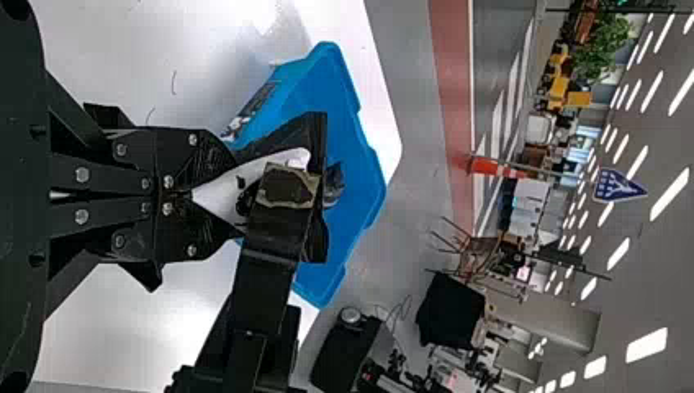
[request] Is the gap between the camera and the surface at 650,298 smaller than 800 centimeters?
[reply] yep
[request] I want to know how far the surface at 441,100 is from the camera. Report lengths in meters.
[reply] 3.322 meters
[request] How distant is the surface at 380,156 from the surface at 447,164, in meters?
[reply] 3.484 meters
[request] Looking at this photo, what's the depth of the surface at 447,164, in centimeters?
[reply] 403.9 centimeters
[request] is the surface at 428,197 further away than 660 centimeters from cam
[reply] nope
